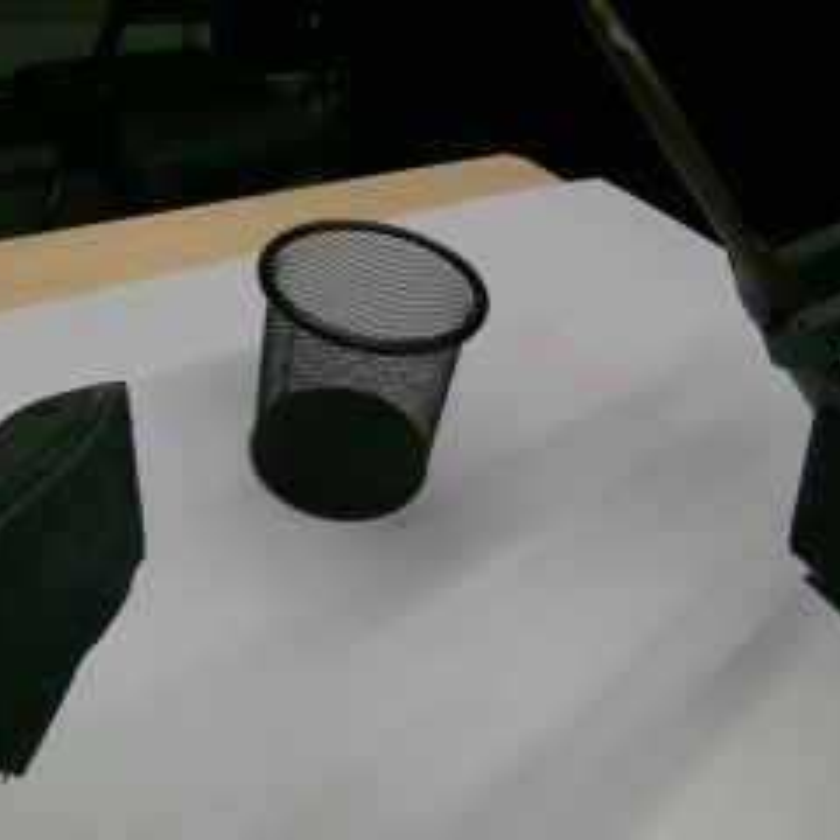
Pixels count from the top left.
> How long is the cup at [376, 299] in actual size, in mm?
126 mm
> need width of the cup at [376, 299]
Give it in mm.
75 mm
